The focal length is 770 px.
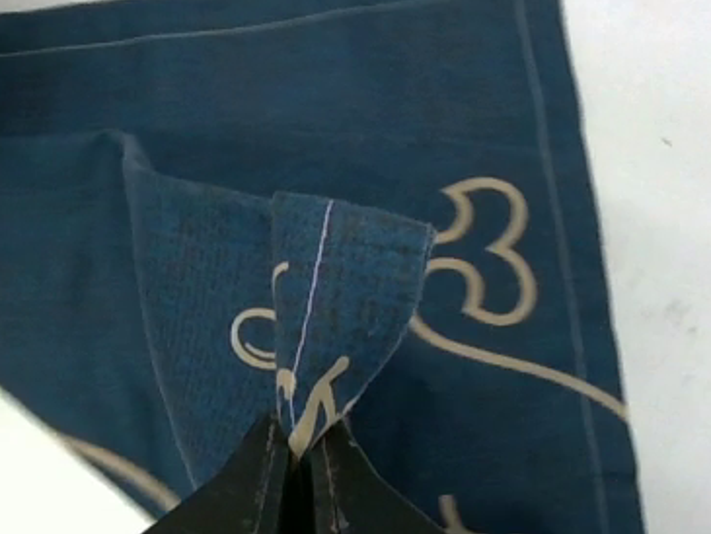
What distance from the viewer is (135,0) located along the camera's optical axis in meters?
0.335

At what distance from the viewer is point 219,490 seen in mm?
98

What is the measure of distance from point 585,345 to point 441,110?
11.9 centimetres

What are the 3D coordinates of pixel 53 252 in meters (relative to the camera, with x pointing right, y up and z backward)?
(-0.125, 0.006, -0.310)

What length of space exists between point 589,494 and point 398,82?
195 millimetres

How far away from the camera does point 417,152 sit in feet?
1.113

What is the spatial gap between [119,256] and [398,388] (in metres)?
0.129

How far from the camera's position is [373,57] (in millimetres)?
343

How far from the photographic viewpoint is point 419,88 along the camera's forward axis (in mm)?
343

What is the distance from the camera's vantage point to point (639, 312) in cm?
34.1

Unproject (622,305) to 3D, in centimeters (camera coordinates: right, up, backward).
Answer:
(11.5, -1.7, -34.0)

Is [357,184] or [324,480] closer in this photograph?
[324,480]

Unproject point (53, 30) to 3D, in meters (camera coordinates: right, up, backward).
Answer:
(-0.131, 0.102, -0.330)

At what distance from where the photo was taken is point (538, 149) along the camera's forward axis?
13.58 inches

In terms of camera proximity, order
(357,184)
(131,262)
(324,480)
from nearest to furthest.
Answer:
(324,480) < (131,262) < (357,184)

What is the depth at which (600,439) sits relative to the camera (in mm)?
331

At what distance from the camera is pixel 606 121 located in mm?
351

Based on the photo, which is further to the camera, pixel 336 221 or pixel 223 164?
pixel 223 164

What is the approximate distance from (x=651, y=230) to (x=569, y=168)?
0.148ft

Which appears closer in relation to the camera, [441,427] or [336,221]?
[336,221]

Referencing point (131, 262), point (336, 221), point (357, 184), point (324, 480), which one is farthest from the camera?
point (357, 184)

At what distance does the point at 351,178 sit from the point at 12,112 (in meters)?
0.148

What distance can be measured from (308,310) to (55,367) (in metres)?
0.207
